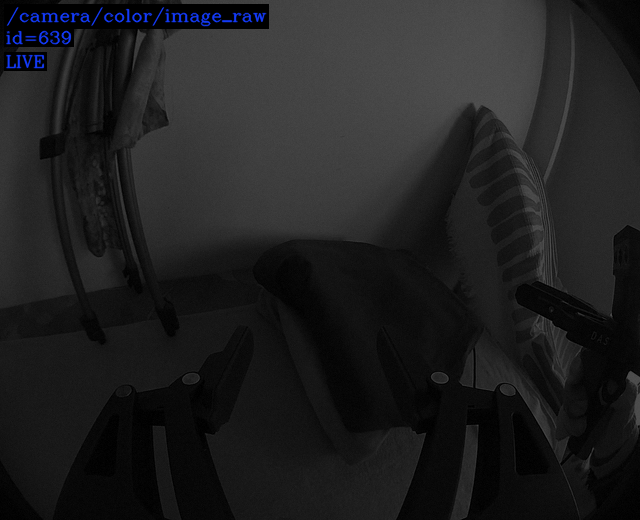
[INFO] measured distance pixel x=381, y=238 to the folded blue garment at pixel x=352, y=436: 0.46 m
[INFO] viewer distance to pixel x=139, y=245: 0.18 m
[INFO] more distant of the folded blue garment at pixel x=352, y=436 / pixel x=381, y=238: pixel x=381, y=238
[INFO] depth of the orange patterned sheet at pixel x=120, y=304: 0.27 m
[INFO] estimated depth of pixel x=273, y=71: 0.24 m
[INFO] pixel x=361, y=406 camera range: 0.19 m
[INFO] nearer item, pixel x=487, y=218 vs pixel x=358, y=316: pixel x=358, y=316
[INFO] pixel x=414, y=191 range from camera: 0.52 m
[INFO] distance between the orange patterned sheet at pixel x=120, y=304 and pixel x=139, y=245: 0.17 m
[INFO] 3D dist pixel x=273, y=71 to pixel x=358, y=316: 0.32 m
